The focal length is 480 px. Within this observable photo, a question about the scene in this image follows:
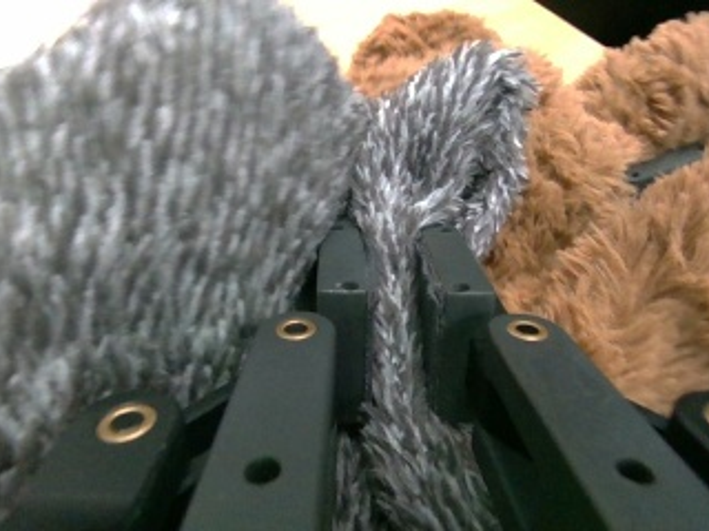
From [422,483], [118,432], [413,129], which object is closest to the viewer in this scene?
[118,432]

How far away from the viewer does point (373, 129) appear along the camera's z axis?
120 millimetres

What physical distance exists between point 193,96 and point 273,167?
0.019 meters

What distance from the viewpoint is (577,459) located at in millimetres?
52

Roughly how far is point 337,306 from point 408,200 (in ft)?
0.132

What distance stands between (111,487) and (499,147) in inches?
4.47

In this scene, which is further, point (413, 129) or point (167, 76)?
point (413, 129)

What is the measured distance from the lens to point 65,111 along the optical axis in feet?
0.243

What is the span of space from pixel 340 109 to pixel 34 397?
0.081m

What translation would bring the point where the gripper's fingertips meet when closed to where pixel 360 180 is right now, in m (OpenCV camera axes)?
(-0.003, -0.016, 0.006)

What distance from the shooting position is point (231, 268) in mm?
89

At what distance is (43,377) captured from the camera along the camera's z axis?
0.086 metres

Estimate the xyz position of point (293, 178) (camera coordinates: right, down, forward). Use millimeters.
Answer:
(-12, -17, 95)

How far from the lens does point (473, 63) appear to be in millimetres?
123

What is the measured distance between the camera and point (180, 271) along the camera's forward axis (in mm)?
84

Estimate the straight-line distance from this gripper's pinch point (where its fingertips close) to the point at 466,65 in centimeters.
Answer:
5.5

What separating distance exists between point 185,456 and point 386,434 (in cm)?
3.6

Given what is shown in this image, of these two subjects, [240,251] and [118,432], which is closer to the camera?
[118,432]

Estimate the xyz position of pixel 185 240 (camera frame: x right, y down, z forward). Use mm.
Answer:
(-30, -4, 84)

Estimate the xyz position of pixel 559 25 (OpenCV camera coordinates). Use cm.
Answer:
(18.2, -21.4, 42.5)

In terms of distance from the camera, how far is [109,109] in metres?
0.076

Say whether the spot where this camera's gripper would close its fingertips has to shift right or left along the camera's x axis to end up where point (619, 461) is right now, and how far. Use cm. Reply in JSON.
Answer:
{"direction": "right", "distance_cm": 2.4}

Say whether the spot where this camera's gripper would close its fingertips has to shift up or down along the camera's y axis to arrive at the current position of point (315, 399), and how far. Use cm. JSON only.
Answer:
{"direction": "down", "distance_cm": 2.2}

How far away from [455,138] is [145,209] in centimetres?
7.6

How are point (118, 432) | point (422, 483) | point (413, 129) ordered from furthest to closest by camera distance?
point (413, 129)
point (422, 483)
point (118, 432)

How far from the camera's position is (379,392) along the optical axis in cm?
8.8

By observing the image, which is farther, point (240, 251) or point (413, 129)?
point (413, 129)
